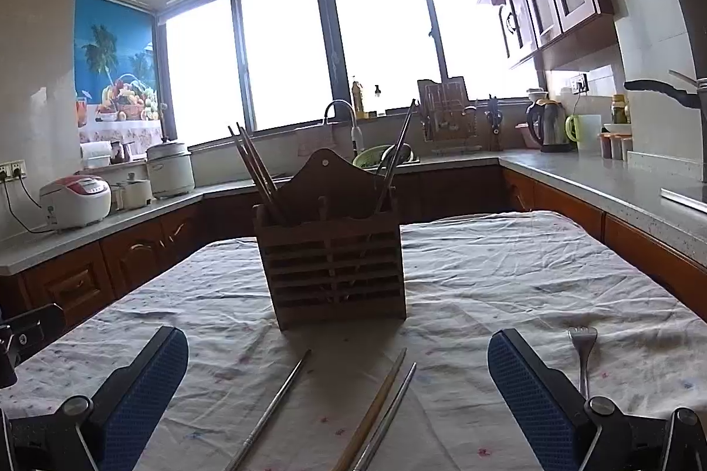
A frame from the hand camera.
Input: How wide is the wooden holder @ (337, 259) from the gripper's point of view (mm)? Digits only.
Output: 146
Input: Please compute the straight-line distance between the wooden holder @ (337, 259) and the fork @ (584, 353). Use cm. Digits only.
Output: 25.5
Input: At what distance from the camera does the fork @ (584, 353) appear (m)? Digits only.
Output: 0.232
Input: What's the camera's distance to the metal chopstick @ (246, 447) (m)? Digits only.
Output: 0.213
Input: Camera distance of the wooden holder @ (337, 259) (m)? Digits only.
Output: 0.371
